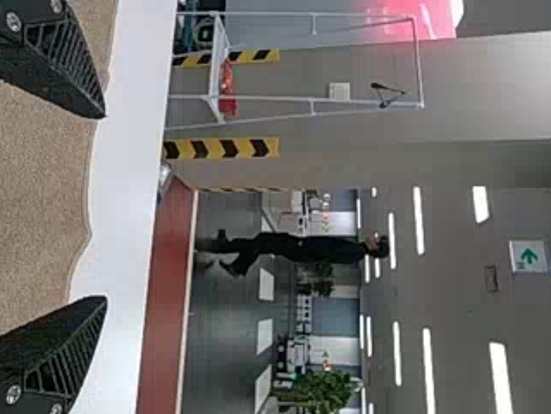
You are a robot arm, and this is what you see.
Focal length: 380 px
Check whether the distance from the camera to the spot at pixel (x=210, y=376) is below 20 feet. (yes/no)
yes
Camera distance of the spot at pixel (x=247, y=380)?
approx. 17.4 feet
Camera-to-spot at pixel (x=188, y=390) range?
approx. 9.9 feet
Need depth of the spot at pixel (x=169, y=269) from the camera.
approx. 8.7 feet
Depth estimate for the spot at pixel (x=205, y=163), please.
approx. 7.9 feet
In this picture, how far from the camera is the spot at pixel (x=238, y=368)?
approx. 15.5 feet
